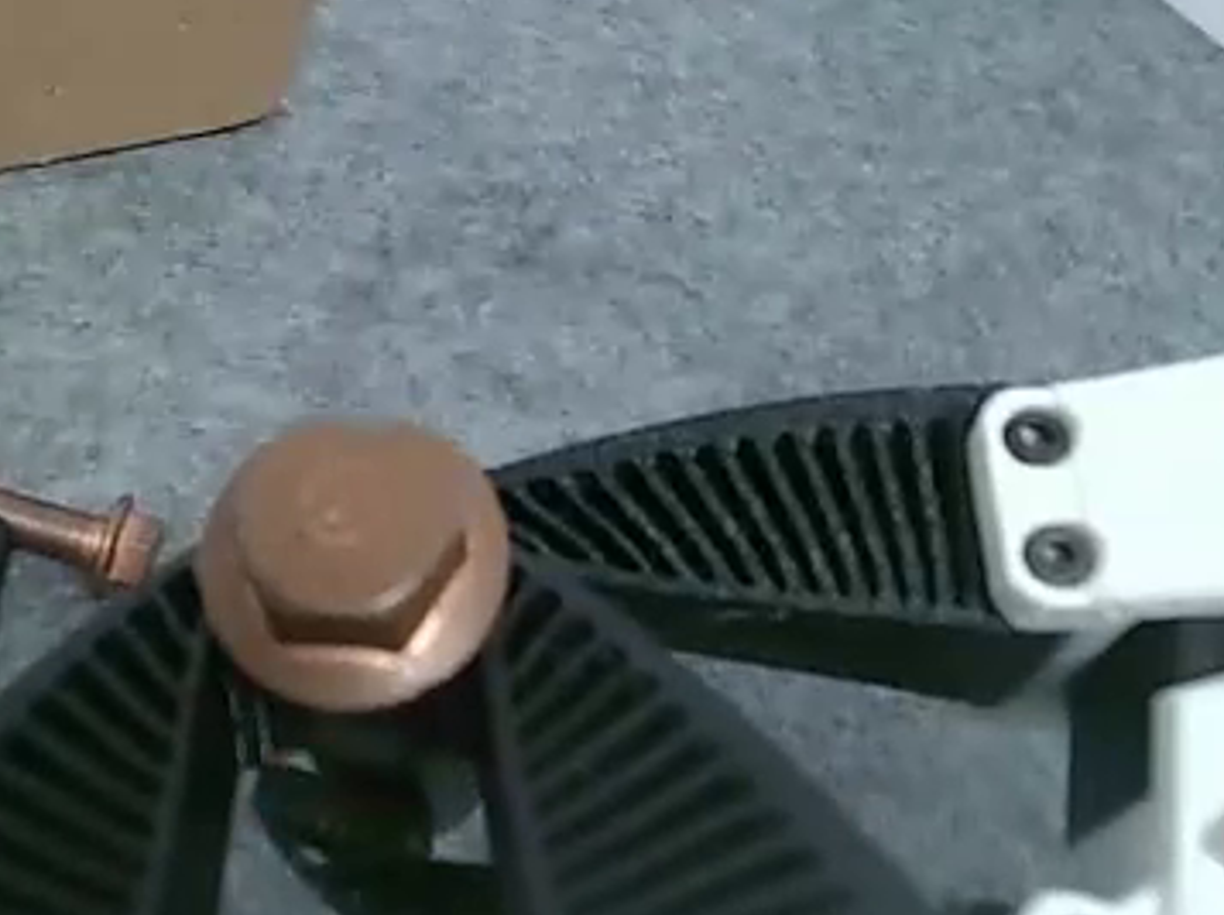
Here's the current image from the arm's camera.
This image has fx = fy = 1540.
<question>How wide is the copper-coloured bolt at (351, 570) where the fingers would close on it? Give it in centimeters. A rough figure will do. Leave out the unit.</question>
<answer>2</answer>
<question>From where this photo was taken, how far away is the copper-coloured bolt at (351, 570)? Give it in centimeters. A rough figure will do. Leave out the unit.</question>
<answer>11</answer>
